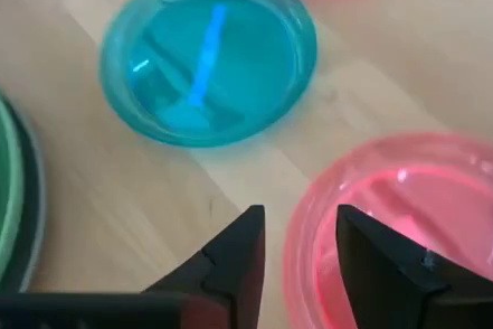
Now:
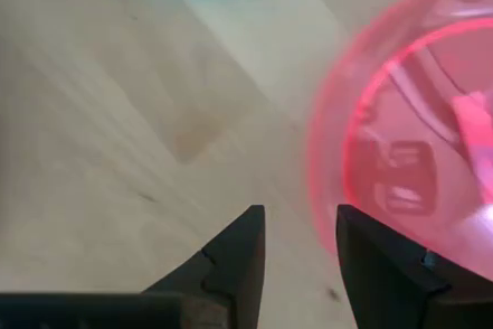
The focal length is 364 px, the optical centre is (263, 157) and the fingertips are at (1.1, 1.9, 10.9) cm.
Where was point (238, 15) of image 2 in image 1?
[235, 174]
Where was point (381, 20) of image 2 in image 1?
[330, 169]
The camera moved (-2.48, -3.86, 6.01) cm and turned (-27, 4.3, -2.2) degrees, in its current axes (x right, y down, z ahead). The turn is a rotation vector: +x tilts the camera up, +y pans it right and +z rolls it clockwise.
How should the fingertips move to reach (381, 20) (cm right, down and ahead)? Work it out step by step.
In image 1: (330, 169)
Lens distortion: small
With the camera's turn undone = (330, 169) rotated by (27, -4.3, 2.2) degrees = (310, -10)
Disparity in x = 310 - 381 = -71 px
Pixels from centre = 310 - 263 = 47 px
Depth = (focal length × move right - pixels from centre × move ahead) / disparity = (364 × (-2.48) - 47 × 6.01) / (-71) = (-902.72 - 282.47) / (-71) = -1185.19 / (-71) = 16.7 cm
Right of the camera = (x - centre x) × depth / focal length = (381 - 263) × 16.7 / 364 = 5.4 cm
Down from the camera = (y - centre y) × depth / focal length = (20 - 157) × 16.7 / 364 = -6.3 cm
From the fingertips = (right, down, depth) - fingertips = (5.4, -6.3, 16.7) - (1.1, 1.9, 10.9) = (4.3, -8.2, 5.8) cm
Would the fingertips close on that exact spot? no
